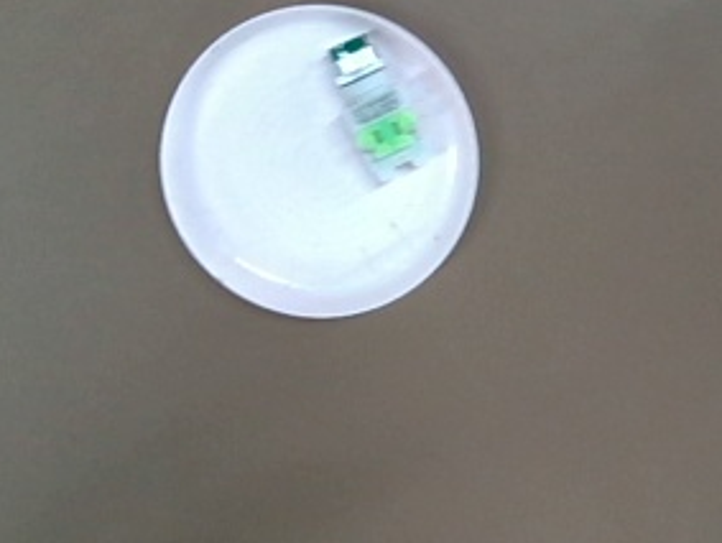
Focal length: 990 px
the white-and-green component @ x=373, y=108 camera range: 562 mm
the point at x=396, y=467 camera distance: 645 mm
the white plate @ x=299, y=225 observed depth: 606 mm
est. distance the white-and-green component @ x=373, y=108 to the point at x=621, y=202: 167 mm
